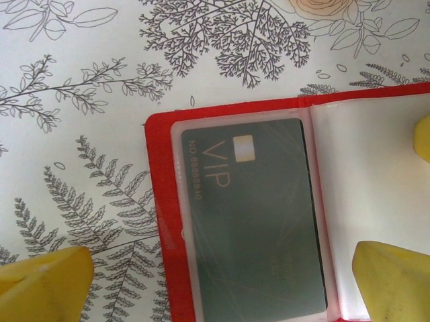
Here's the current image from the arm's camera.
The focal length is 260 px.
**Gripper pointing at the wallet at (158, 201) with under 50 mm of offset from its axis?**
yes

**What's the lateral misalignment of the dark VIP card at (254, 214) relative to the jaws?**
right 14 mm

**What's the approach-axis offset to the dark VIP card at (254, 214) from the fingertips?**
about 21 mm

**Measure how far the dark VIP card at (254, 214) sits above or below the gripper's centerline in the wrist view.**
up 3 mm

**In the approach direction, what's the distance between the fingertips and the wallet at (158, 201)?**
about 25 mm

